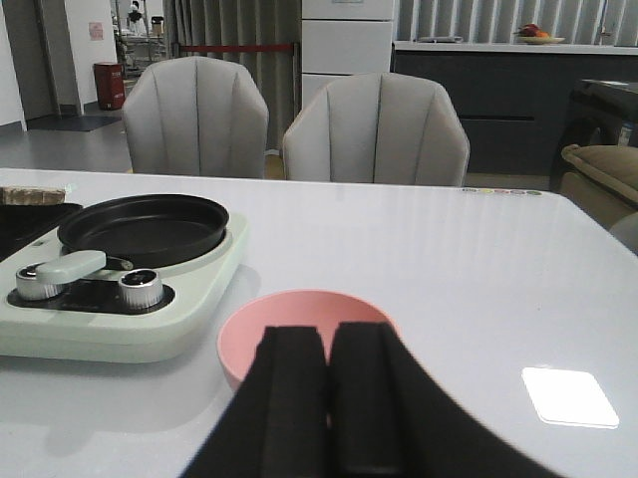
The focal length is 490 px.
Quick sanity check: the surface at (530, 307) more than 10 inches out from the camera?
Yes.
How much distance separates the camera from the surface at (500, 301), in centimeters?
Roughly 52.3 centimeters.
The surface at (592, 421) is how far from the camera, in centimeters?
Roughly 36.4 centimeters.
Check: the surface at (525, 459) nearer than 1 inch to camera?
No.
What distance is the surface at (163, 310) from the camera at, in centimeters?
Roughly 37.9 centimeters.
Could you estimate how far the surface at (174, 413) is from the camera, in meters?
Roughly 0.362 meters.
